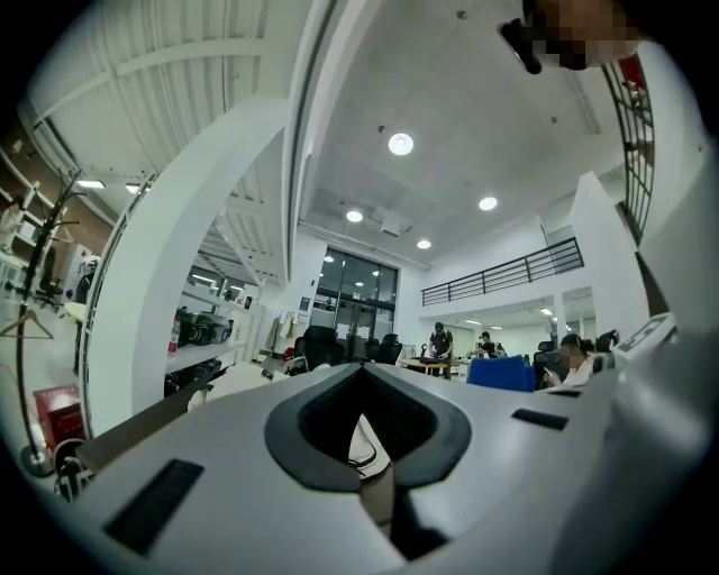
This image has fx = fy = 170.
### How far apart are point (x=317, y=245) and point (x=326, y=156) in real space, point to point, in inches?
124.7

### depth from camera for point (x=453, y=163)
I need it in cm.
386.4

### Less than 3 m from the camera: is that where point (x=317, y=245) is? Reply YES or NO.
NO

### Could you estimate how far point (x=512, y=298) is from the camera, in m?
3.815

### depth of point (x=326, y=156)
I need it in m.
4.391

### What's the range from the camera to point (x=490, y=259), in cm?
487.1

